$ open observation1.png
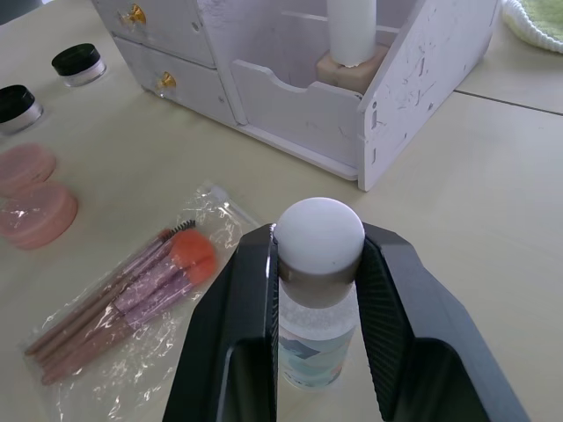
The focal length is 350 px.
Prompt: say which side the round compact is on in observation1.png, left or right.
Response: left

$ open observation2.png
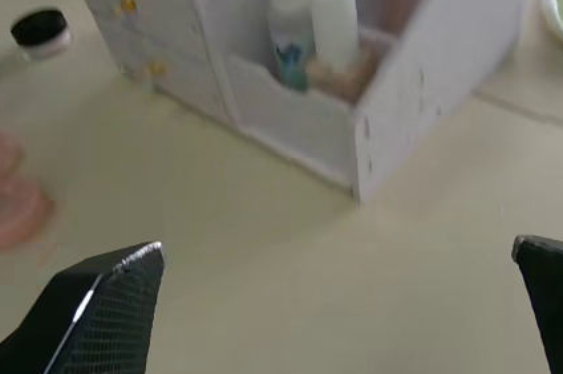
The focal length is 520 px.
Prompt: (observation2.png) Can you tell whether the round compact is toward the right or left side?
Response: left

